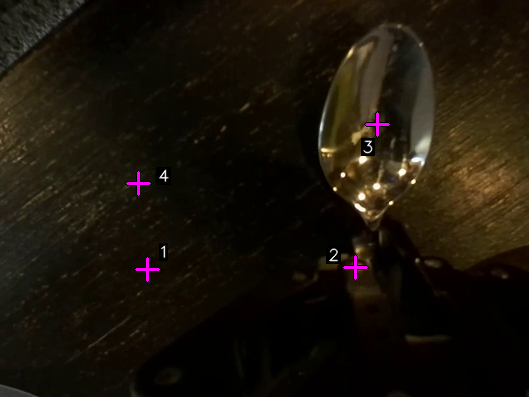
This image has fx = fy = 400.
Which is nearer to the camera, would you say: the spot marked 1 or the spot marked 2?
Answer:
spot marked 2
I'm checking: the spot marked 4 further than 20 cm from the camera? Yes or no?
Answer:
No.
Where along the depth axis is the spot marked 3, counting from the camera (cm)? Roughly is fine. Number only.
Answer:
15
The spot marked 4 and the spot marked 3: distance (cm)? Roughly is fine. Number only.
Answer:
10
